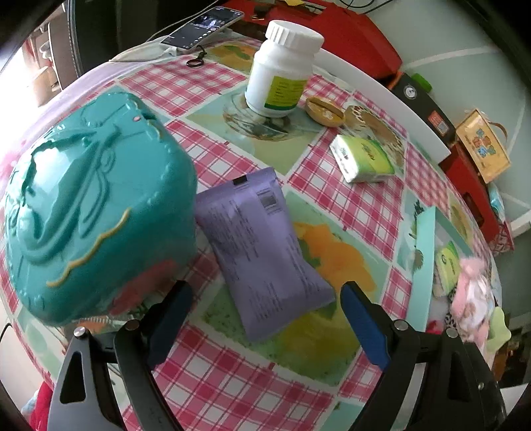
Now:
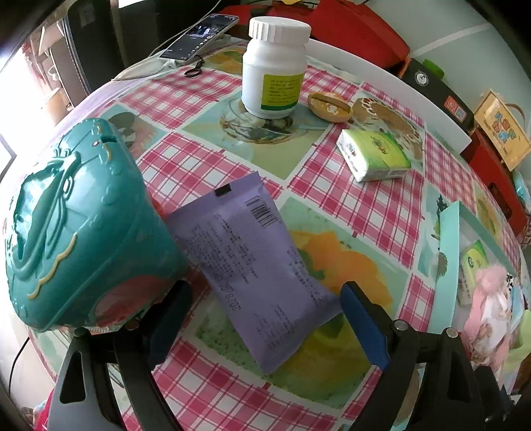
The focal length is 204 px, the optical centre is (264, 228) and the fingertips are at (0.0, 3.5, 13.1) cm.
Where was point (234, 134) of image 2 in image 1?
[236, 128]
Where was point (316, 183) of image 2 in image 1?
[312, 181]
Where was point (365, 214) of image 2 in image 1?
[353, 211]
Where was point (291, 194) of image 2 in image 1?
[291, 188]
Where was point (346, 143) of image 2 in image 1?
[339, 147]
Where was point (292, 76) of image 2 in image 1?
[299, 81]
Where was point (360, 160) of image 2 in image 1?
[351, 164]
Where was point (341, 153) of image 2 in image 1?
[333, 155]
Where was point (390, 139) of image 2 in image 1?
[377, 146]
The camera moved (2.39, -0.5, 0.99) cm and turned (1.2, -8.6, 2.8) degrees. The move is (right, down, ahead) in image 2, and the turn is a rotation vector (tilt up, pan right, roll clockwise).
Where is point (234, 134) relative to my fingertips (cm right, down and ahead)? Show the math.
In image 1: (236, 128)
Lens distortion: small
Without the rotation = (236, 128) rotated by (-1.2, 8.6, -2.8) degrees = (262, 135)
Parallax in x = 262 − 234 = 28 px
Pixels from centre = 262 − 264 = -2 px
Depth = (focal length × move right − pixels from centre × move ahead) ÷ parallax = (204 × 2.39 − (-2) × 0.99) ÷ 28 = (487.56 − (-1.98)) ÷ 28 = 489.54 ÷ 28 = 17.5 cm
Right of the camera ≈ -2.9 cm
Down from the camera ≈ -8.8 cm
From the fingertips = (right, down, depth) − fingertips = (-2.9, -8.8, 17.5) − (0.0, 3.5, 13.1) = (-2.9, -12.3, 4.4) cm
Between the fingers? no
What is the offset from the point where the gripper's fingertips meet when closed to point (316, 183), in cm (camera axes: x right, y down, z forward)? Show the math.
In image 1: (312, 181)
Lens distortion: small
Without the rotation = (312, 181) rotated by (-1.2, 8.6, -2.8) degrees = (343, 180)
Parallax in x = 343 − 316 = 27 px
Pixels from centre = 343 − 264 = 79 px
Depth = (focal length × move right − pixels from centre × move ahead) ÷ parallax = (204 × 2.39 − 79 × 0.99) ÷ 27 = (487.56 − 78.21) ÷ 27 = 409.35 ÷ 27 = 15.2 cm
Right of the camera = (x − centre x) × depth ÷ focal length = (316 − 264) × 15.2 ÷ 204 = 3.9 cm
Down from the camera = (y − centre y) × depth ÷ focal length = (183 − 228) × 15.2 ÷ 204 = -3.4 cm
From the fingertips = (right, down, depth) − fingertips = (3.9, -3.4, 15.2) − (0.0, 3.5, 13.1) = (3.9, -6.9, 2.1) cm
Between the fingers? no
